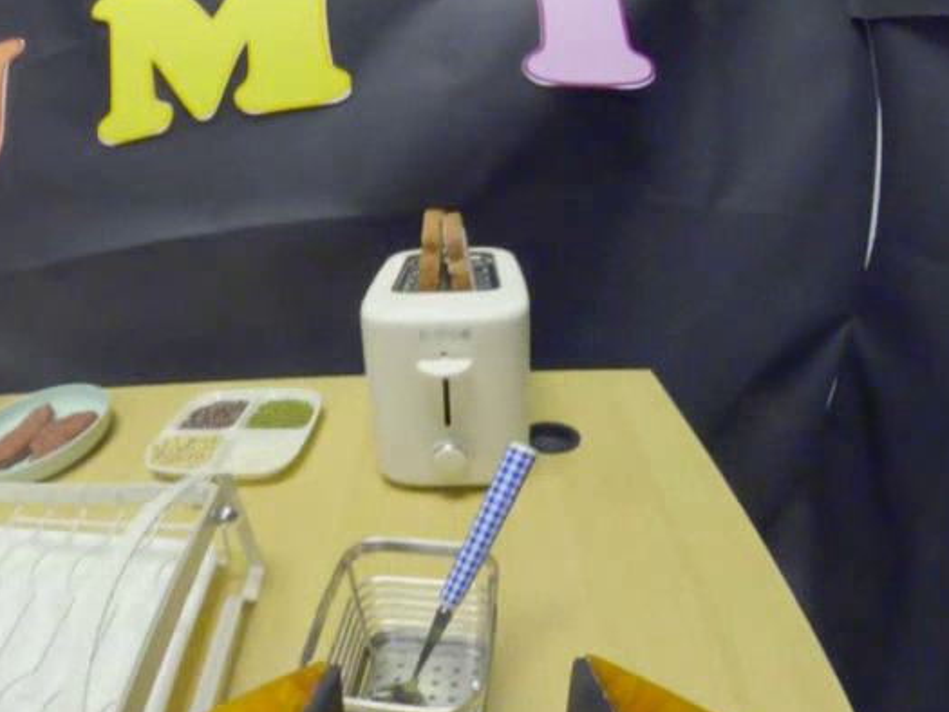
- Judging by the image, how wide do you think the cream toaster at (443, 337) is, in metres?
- ~0.113 metres.
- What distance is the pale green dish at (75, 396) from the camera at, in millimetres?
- ~598 millimetres.
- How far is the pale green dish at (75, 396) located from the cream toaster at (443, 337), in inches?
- ~20.3 inches.
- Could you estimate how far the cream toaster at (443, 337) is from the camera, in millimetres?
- ~375 millimetres.
